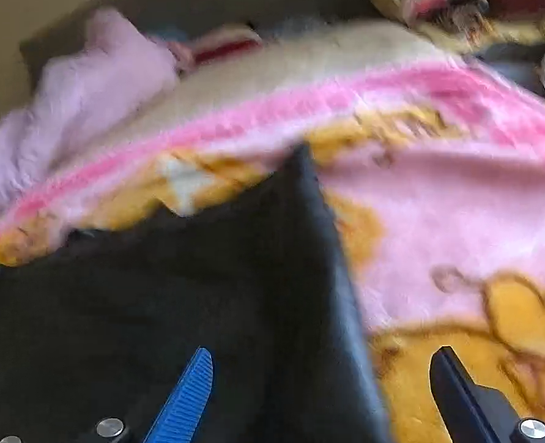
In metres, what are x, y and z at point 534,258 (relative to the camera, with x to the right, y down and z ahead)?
(0.174, 0.021, 0.205)

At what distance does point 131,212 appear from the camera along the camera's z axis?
460 mm

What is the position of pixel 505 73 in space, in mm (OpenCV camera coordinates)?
(894, -618, 1198)

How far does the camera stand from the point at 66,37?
1820 mm

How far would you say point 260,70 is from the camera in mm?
1095

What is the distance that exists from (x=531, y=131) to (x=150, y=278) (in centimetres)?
40.8

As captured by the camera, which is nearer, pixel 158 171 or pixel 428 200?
pixel 428 200

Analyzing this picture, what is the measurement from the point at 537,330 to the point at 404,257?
106mm

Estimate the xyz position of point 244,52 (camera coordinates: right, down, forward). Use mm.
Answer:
(-137, -744, 1536)

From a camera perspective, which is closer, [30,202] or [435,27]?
[30,202]

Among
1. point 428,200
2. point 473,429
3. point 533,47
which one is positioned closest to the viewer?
point 473,429

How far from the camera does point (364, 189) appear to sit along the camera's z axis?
0.335 metres

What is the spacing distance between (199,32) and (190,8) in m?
0.150

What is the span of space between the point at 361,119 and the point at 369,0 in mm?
1543

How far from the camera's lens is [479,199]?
0.904ft

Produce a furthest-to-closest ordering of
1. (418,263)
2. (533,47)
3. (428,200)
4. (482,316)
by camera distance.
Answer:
1. (533,47)
2. (428,200)
3. (418,263)
4. (482,316)

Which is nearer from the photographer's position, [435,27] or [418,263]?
[418,263]

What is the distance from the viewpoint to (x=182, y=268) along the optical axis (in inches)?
10.12

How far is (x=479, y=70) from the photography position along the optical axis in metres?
0.564

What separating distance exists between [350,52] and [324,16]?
3.013 feet

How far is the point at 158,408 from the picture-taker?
0.084 meters

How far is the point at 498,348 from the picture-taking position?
16.4cm

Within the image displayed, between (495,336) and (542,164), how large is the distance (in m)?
0.195
